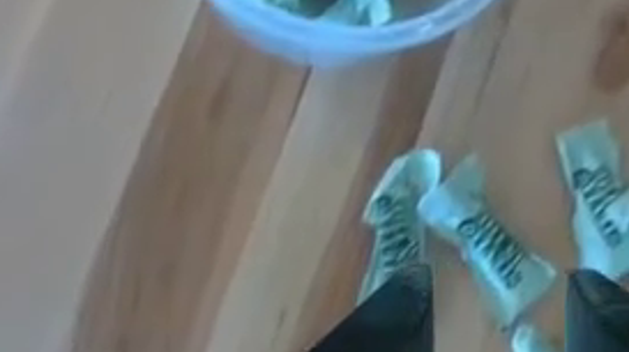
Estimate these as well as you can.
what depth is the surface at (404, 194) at about 25.8 cm
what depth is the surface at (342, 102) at about 27.1 cm
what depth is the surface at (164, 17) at about 26.9 cm
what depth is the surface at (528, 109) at about 27.6 cm
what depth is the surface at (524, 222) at about 27.3 cm
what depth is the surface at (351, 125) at about 27.1 cm
